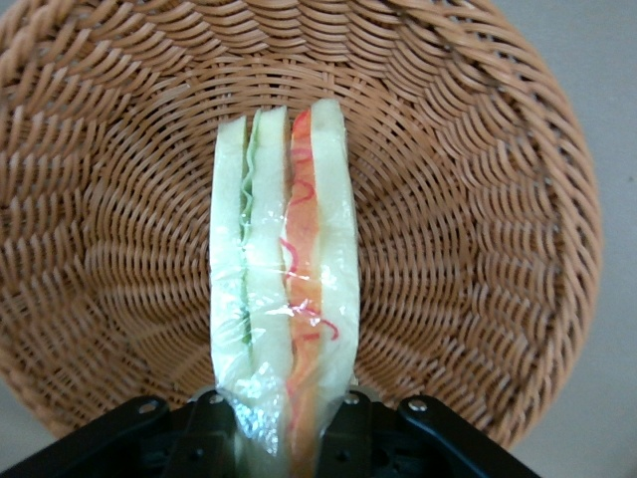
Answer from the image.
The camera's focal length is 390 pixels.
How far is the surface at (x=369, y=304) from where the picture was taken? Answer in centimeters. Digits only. 22.0
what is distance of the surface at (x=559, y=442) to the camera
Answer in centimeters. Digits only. 26.2
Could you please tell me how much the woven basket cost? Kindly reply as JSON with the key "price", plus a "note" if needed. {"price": null, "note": "Sorry, the price can't be told from the photo."}
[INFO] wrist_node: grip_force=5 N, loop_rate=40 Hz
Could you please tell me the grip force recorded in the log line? The recorded grip force is 5 N.
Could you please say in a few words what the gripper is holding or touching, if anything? A sandwich in clear plastic wrap.
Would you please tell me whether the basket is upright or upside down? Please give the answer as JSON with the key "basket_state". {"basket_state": "upright"}
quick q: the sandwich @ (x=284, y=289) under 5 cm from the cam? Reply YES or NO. NO
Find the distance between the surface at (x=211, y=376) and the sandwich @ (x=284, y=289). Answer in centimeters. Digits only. 15.2
